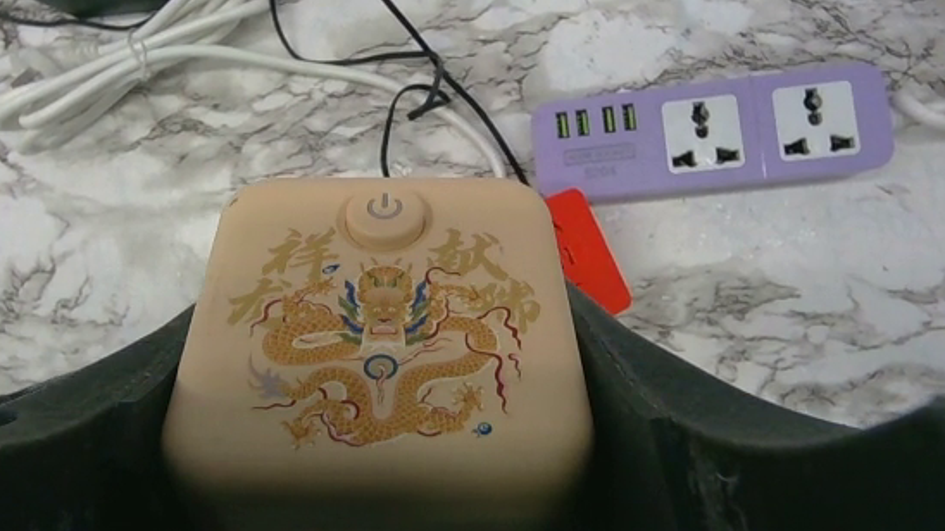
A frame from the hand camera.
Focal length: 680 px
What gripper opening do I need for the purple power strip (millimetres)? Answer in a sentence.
The purple power strip is roughly 52 millimeters across.
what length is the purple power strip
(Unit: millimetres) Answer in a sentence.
The longest side of the purple power strip is approximately 169 millimeters.
